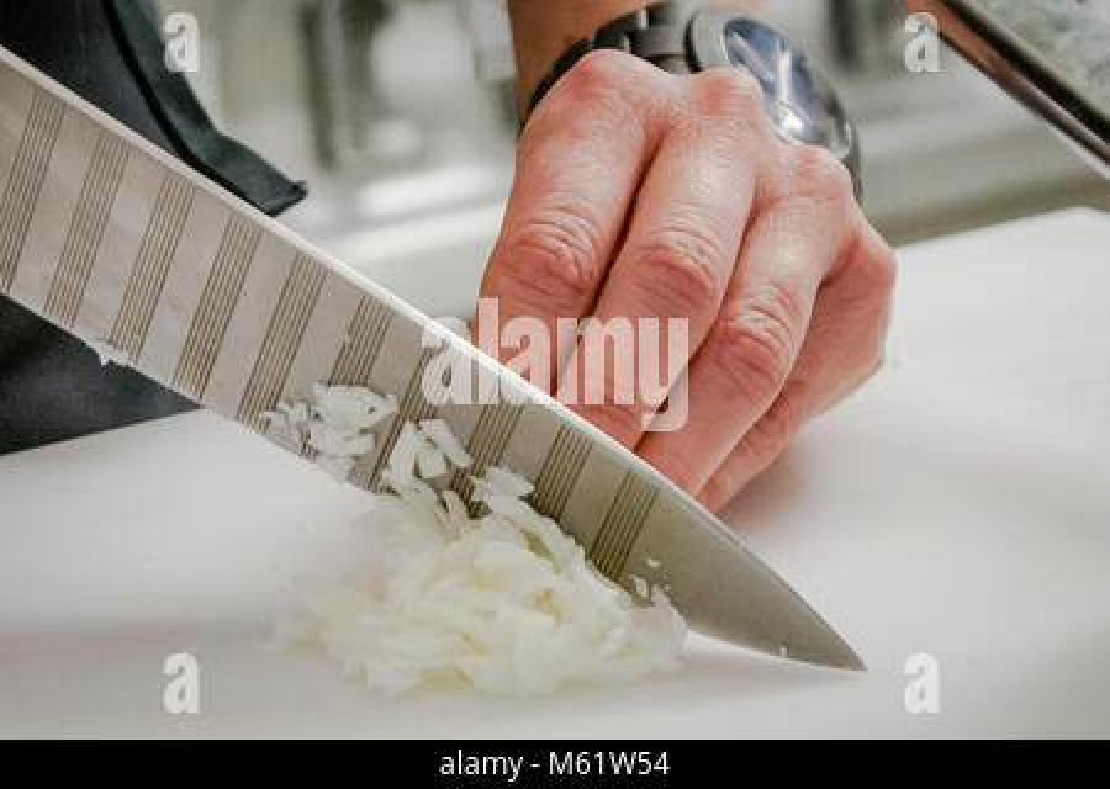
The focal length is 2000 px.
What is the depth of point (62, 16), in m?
0.56
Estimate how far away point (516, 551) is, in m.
0.43
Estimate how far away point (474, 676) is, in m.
0.42
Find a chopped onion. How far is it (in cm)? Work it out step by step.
Position in the image: (479, 592)
Endpoints: (312, 588), (682, 642)
Apparent size = sqrt((682 - 312)^2 + (642 - 588)^2) = 374 px
Real size ≈ 8.0 cm
Depth = focal length * real size / apparent size = 2000 * 8.0 / 374 = 42.8 cm
